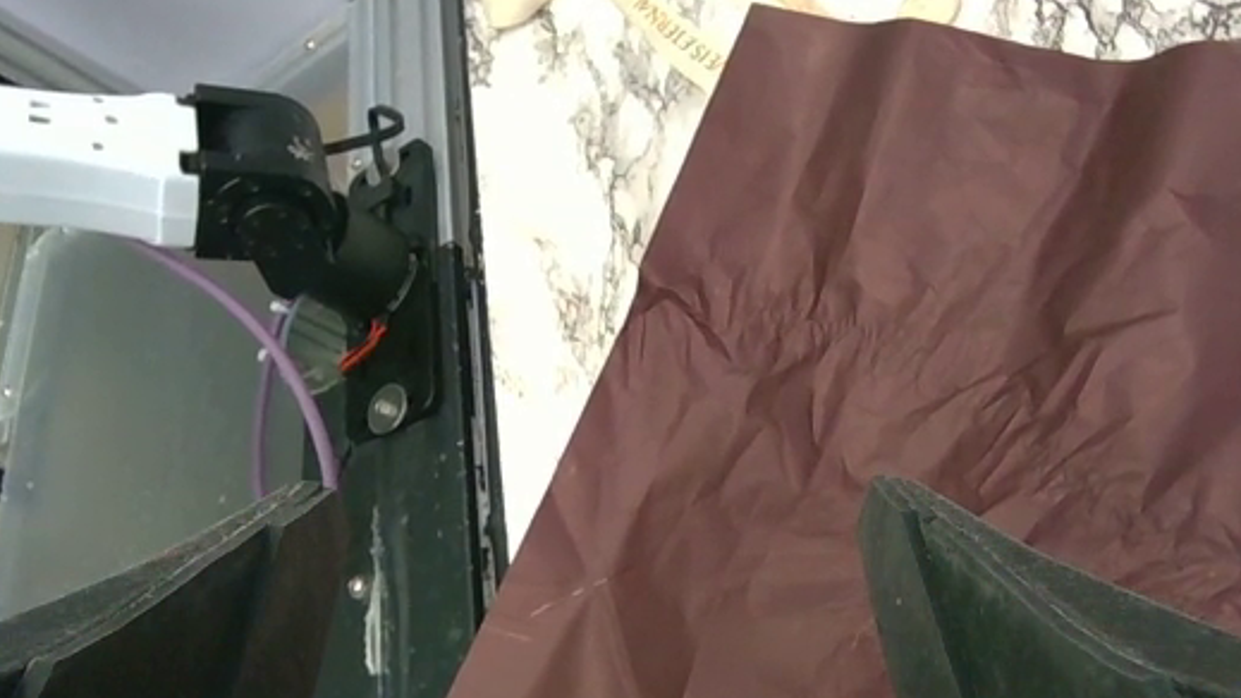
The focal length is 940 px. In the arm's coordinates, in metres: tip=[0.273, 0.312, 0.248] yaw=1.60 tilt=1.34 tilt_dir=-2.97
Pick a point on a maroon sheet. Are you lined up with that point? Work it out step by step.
Maroon sheet: at (1072, 292)
Going straight down, the gripper lands at: (959, 673)
Offset right in the image ≈ 0.063 m
Offset up in the image ≈ 0.132 m
Image right, in the arm's axes = (cos(yaw), sin(yaw)) = (cos(1.60), sin(1.60)) = (-0.029, 1.000)
Image up, in the arm's axes = (-sin(yaw), cos(yaw)) = (-1.000, -0.029)
Move = offset right · image right + offset up · image up = 0.063 · (-0.029, 1.000) + 0.132 · (-1.000, -0.029) = (-0.134, 0.059) m
New position = tip + move = (0.273, 0.312) + (-0.134, 0.059) = (0.139, 0.371) m
Length of the move = √((-0.134)² + 0.059²) = 0.146 m
Lined up (within 0.02 m)? 0.146 ≥ 0.02, so no
